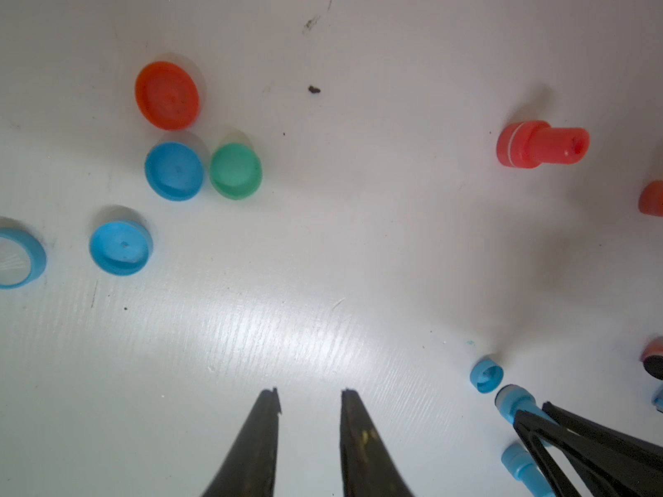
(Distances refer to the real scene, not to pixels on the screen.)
Measure the spot at x=111, y=44 to the spot at x=616, y=256, straight line.

37.5 cm

How much more depth does the spot at x=186, y=451 have than the spot at x=248, y=28?

5.3 cm, approximately.

Figure out the depth difference between the spot at x=616, y=256 and the closer spot at x=250, y=389

The spot at x=616, y=256 is farther by 7.4 cm.

which is nearer, the spot at x=208, y=430 or the spot at x=32, y=180

Pretty sure it's the spot at x=32, y=180.

Camera-to-spot at x=111, y=44 range?

Depth: 11.3 cm.

Find the real distance, not the image one, between the spot at x=208, y=430 and the spot at x=32, y=180.

My estimate is 16.7 cm.

Kindly provide the distance between the spot at x=248, y=28 and the spot at x=250, y=389.

19.3 cm

